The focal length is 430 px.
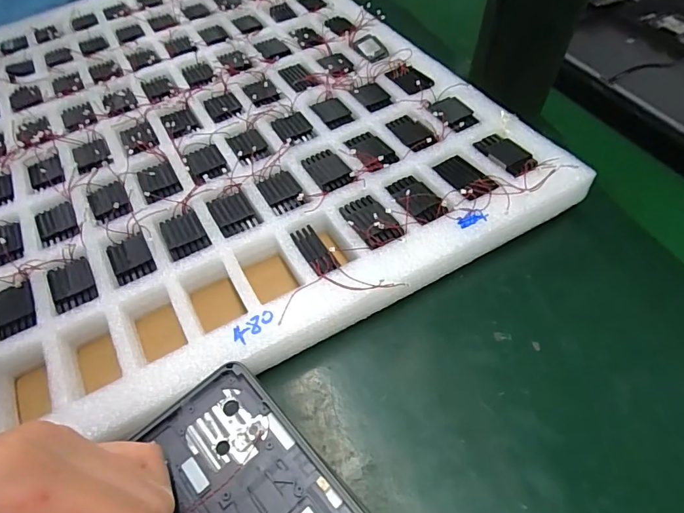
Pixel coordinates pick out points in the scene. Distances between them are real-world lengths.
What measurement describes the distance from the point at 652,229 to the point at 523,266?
0.296 ft

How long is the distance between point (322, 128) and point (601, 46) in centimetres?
26.7

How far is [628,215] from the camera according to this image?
11.38 inches

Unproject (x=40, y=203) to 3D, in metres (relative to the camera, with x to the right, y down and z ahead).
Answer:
(-0.210, -0.036, 0.292)

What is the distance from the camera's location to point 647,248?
0.277 metres

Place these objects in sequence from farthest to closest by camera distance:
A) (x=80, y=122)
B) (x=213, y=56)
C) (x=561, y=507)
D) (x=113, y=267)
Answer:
(x=213, y=56) → (x=80, y=122) → (x=113, y=267) → (x=561, y=507)

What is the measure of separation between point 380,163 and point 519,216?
0.093 meters

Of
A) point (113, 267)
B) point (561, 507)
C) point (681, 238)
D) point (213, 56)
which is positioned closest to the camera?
point (561, 507)

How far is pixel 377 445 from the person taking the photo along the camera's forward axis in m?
0.212

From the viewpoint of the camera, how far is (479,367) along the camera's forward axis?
23.6 centimetres

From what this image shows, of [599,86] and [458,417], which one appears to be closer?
[458,417]

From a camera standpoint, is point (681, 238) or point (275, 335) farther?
point (681, 238)

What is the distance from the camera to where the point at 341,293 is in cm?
23.2

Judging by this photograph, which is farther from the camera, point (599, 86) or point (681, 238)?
point (599, 86)

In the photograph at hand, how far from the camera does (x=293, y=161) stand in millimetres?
306

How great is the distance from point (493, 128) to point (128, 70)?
1.045 feet

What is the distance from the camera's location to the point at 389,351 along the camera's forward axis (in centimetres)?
24.0

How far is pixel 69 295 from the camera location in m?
0.245

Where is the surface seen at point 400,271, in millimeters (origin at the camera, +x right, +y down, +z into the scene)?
(32, 9, 240)

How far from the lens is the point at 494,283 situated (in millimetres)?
266

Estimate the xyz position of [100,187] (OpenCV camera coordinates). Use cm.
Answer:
(-17.1, -4.8, 29.9)

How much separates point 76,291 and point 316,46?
28.8 cm

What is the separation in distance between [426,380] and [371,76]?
0.255 meters
